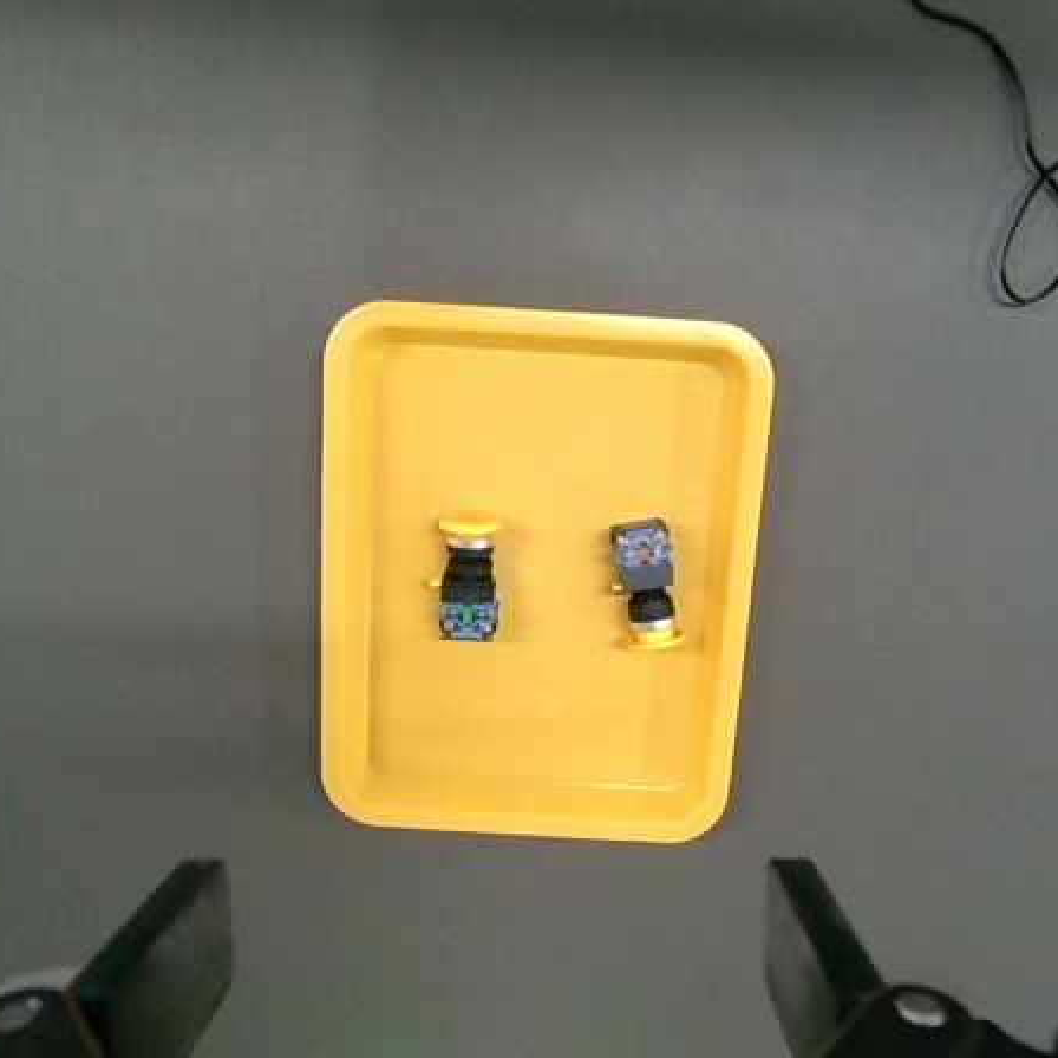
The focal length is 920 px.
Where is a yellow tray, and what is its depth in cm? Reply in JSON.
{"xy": [563, 423], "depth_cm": 57.1}
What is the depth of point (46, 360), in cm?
56.9
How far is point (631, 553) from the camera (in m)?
0.558
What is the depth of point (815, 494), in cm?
57.9
